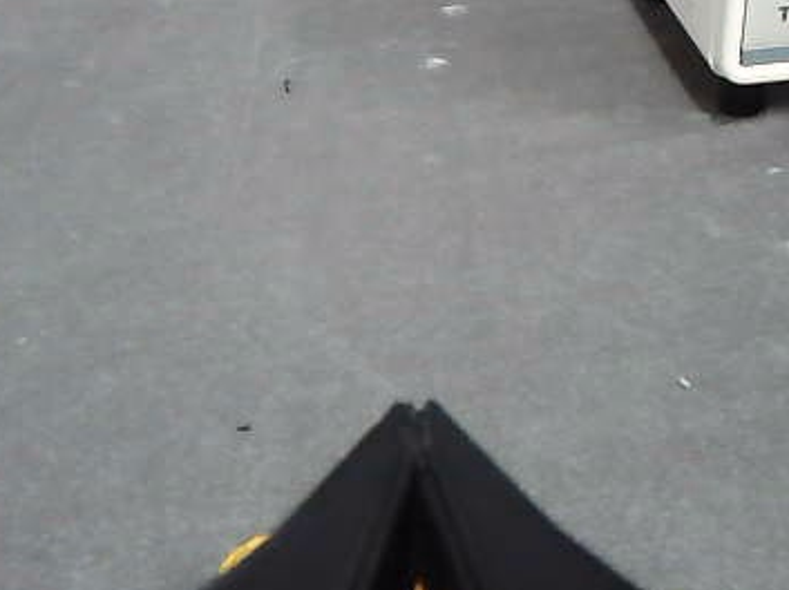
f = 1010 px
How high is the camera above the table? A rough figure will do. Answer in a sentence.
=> The camera is 0.21 metres above the table.
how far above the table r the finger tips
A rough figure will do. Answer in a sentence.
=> The tool tip's height over the table is 0.12 metres.
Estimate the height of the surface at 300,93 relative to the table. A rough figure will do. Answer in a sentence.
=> The surface at 300,93 is 0.00 metres above the table.
